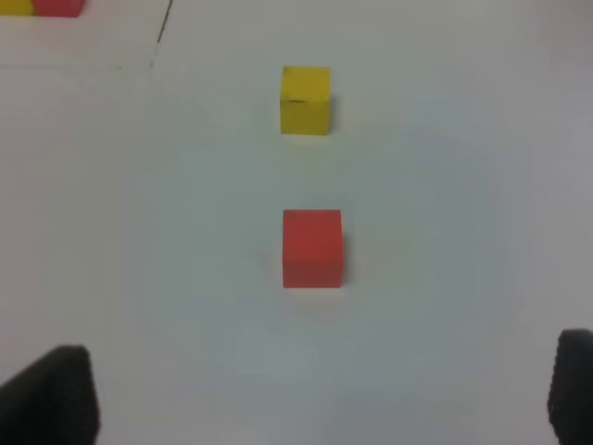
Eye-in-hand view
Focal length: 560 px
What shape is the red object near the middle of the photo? It is a block shaped like a cube.
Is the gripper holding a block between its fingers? No, it isn't holding one.
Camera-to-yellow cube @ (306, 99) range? 0.448m
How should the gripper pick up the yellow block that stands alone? Center the fingers on either side of the block and close them gently on its opposite faces.
